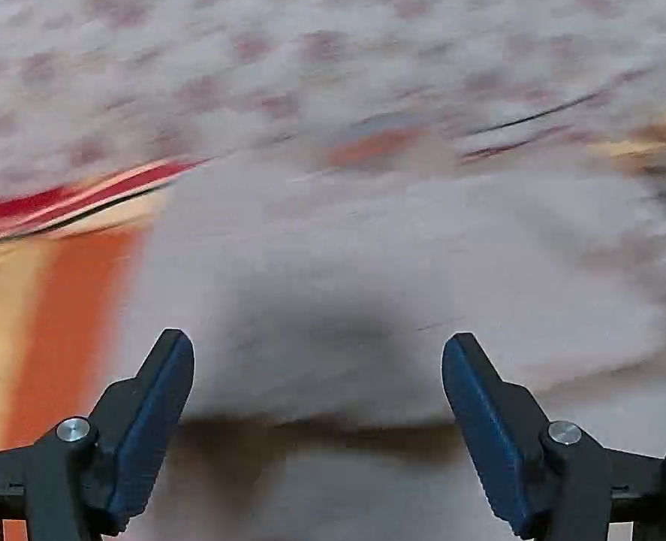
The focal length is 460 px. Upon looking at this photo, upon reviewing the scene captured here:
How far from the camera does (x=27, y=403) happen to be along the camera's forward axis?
225mm

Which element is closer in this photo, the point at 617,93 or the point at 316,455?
the point at 316,455

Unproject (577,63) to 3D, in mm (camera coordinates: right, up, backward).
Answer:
(270, 219, -418)

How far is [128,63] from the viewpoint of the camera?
345mm

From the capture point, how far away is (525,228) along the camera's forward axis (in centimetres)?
29.0

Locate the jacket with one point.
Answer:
[360, 280]

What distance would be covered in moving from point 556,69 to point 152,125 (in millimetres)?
406

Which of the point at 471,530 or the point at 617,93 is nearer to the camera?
the point at 471,530

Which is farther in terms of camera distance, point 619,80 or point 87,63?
point 619,80

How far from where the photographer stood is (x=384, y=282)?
26.1cm

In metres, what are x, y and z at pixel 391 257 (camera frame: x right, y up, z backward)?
(0.035, 0.008, -0.273)

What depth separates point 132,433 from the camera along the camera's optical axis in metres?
0.077

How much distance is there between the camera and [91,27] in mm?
331

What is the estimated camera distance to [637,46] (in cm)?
42.4

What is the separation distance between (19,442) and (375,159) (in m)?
0.338

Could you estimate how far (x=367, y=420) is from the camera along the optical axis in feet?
0.684

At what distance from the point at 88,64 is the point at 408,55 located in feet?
0.950

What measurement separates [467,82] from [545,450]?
40.1cm
